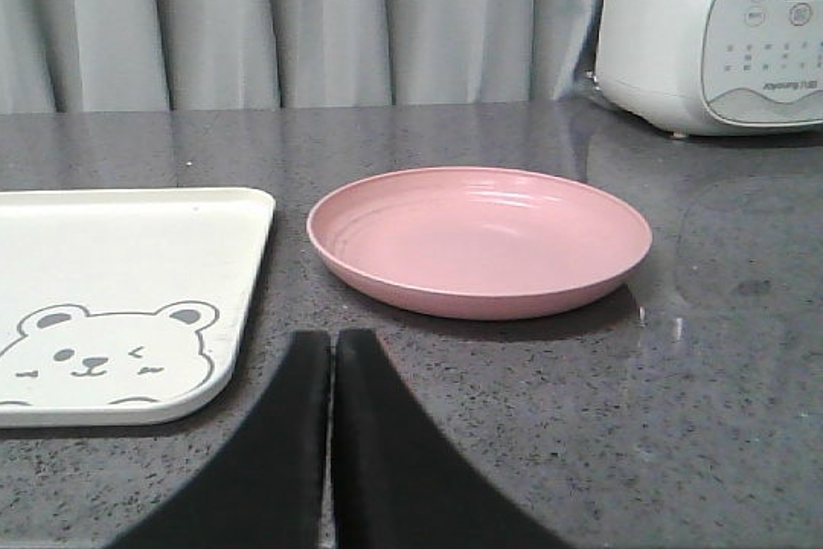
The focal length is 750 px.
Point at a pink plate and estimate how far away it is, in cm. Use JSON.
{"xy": [448, 243], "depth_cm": 47.3}
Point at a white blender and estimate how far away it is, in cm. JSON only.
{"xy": [709, 49], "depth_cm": 62.4}
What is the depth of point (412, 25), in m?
0.852
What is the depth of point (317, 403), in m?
0.092
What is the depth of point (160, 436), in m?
0.317
